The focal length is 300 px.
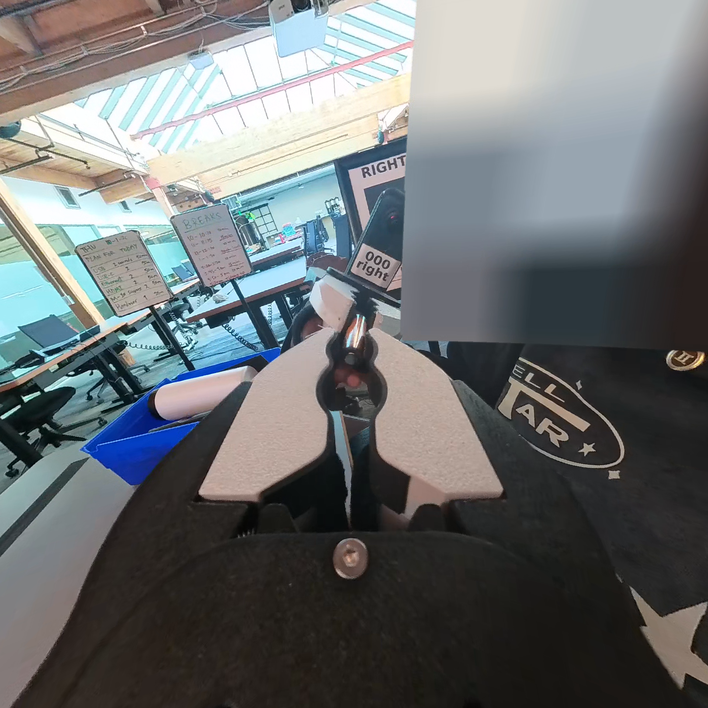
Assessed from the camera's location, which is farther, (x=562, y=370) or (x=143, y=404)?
(x=143, y=404)

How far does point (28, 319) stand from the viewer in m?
4.429

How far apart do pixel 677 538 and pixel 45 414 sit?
10.747 feet

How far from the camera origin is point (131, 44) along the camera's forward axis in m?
2.975

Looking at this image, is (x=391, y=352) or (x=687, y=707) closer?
(x=687, y=707)

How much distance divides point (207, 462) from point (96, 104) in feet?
22.016

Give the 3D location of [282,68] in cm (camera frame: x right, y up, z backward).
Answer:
(-110.5, 442.8, -460.0)

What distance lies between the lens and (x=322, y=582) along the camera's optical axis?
4.7 centimetres

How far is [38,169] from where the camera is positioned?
4.980 metres

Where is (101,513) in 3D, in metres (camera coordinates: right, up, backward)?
(-0.402, -0.255, -0.474)

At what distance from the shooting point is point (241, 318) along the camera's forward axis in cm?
469.5

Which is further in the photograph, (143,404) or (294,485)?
(143,404)

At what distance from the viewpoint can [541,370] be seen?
0.877 feet

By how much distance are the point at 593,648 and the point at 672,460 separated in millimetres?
201

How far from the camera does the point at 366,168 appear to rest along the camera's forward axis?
0.608 meters

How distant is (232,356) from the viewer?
11.058ft

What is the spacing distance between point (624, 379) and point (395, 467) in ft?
0.741
